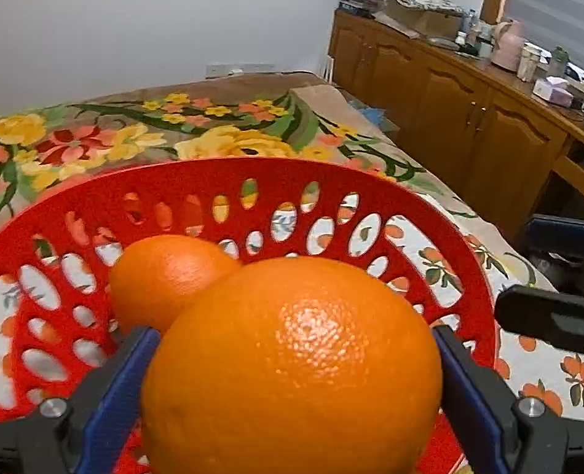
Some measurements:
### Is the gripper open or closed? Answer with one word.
Closed

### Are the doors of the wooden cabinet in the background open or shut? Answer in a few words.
They are shut.

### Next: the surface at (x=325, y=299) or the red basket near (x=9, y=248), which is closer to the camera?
surface at (x=325, y=299)

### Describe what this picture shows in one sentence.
A gripper holds a large orange fruit over a red basket with another orange fruit in it, on a surface covered with floral cloth, with a wooden cabinet in the background.

